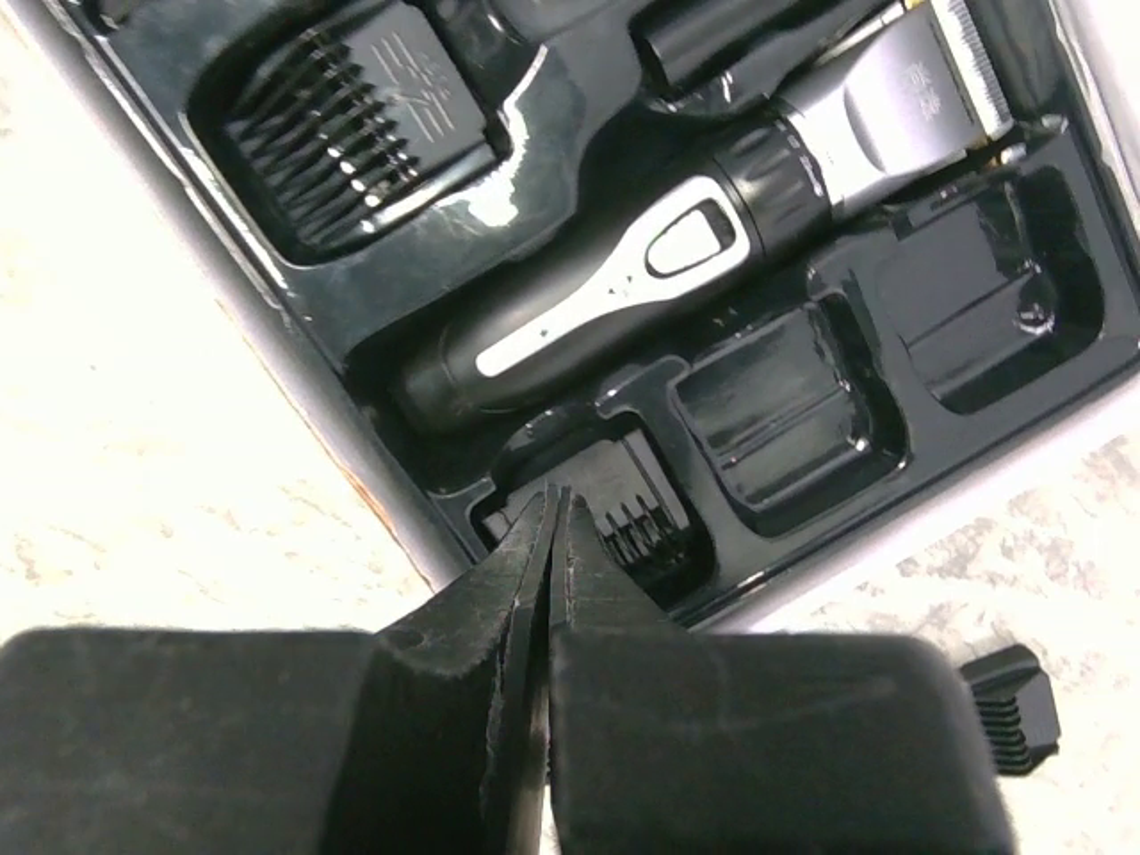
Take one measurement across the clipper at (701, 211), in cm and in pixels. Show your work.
True size ≈ 17.5 cm
Endpoints: (400, 384), (984, 49)
Size in the image = √((984 - 400)² + (384 - 49)²) = 673 px
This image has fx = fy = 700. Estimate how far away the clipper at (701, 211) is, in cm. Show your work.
Depth = focal length · true size / size in the image = 700 · 17.5 / 673 = 18.2 cm
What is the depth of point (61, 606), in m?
0.239
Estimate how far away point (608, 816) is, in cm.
2.9
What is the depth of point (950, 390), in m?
0.195
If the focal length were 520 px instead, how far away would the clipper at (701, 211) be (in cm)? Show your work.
Depth = focal length · true size / size in the image = 520 · 17.5 / 673 = 13.5 cm
